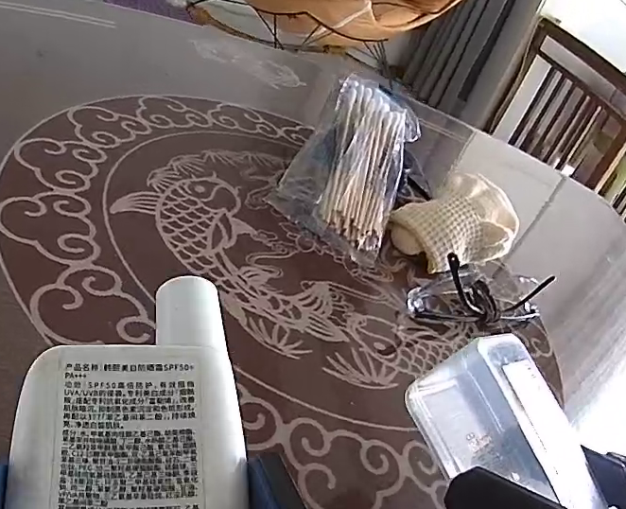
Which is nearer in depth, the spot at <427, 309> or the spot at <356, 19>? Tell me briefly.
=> The spot at <427, 309> is nearer the lens.
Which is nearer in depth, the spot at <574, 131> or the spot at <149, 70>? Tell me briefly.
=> The spot at <149, 70> is nearer the lens.
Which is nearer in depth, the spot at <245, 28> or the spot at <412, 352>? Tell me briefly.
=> The spot at <412, 352> is nearer the lens.
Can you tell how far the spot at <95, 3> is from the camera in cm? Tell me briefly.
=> It's 52.0 cm away.
